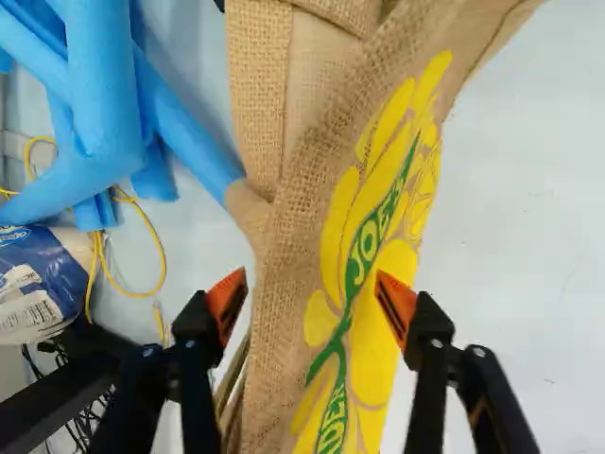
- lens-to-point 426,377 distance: 9.9cm.
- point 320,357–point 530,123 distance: 39.6cm.
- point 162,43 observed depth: 38.4cm.
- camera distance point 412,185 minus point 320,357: 9.0cm.
